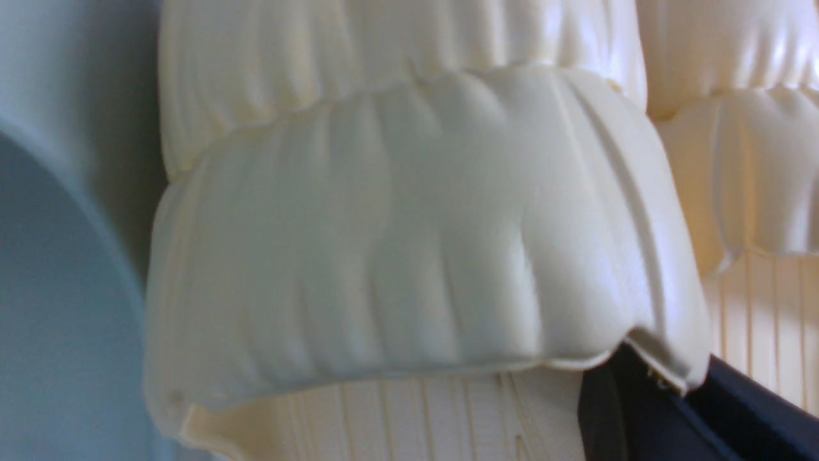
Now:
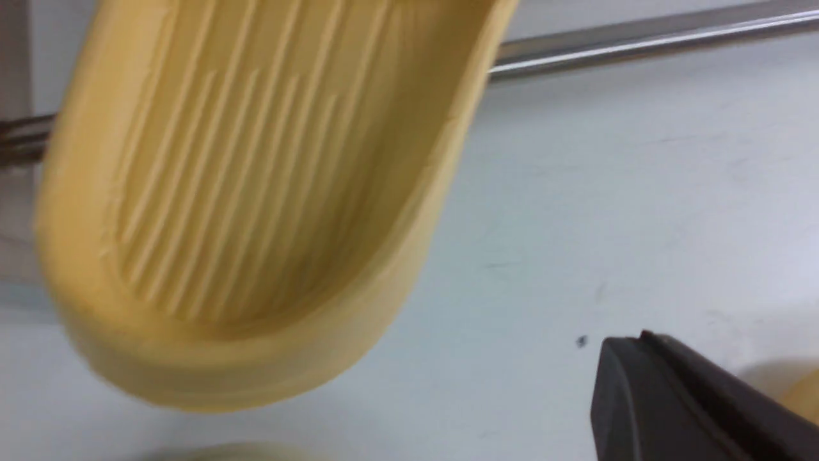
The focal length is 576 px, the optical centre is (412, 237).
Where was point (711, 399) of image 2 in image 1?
on the gripper
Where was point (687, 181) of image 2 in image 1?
out of view
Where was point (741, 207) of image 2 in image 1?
out of view
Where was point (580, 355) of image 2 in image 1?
out of view
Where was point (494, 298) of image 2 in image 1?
out of view
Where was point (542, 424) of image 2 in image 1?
out of view
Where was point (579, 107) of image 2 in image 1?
out of view
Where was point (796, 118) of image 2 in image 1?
out of view
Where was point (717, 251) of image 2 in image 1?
out of view
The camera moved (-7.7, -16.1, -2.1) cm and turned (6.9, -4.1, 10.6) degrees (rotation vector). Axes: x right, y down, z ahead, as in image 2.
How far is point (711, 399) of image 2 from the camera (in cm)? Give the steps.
Match in image 1: it moves with the camera, so can't triangulate
Depth ≈ 9.4 cm
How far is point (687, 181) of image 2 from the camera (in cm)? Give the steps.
Match in image 1: out of view, so can't triangulate
Depth ≈ 23.6 cm
